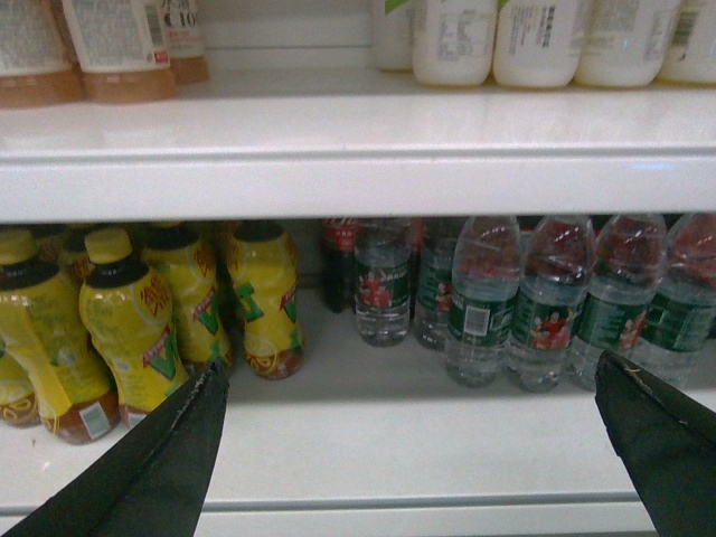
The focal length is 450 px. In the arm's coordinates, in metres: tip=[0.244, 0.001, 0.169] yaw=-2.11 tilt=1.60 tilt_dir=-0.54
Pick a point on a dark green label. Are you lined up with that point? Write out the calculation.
Dark green label: at (677, 327)
Spot straight below the gripper: below the picture
Offset right in the picture ~ 0.282 m
Offset up in the picture ~ 0.267 m
Picture right, in the arm's axes = (cos(yaw), sin(yaw)) = (cos(-2.11), sin(-2.11)) = (-0.513, -0.858)
Picture up, in the arm's axes = (-sin(yaw), cos(yaw)) = (0.858, -0.513)
Move = offset right * picture right + offset up * picture up = 0.282 * (-0.513, -0.858) + 0.267 * (0.858, -0.513) = (0.084, -0.379) m
Goal = tip + move = (0.244, 0.001) + (0.084, -0.379) = (0.328, -0.378) m
Length of the move = sqrt(0.084**2 + (-0.379)**2) = 0.388 m
Lined up (within 0.02 m)? 0.388 >= 0.02, so no
